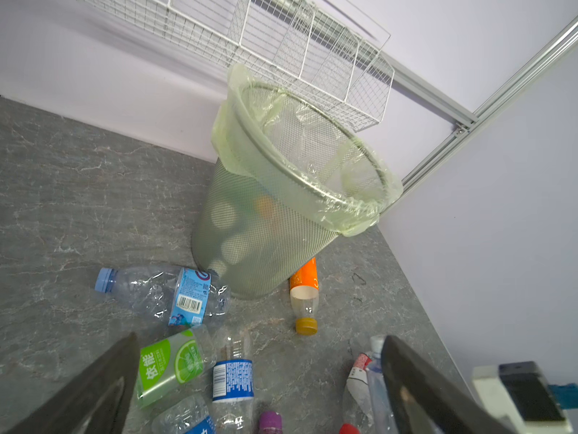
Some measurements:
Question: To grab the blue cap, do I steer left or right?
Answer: left

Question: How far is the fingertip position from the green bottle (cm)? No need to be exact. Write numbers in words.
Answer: twenty-seven centimetres

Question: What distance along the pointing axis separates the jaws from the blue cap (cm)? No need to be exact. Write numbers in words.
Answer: twenty-one centimetres

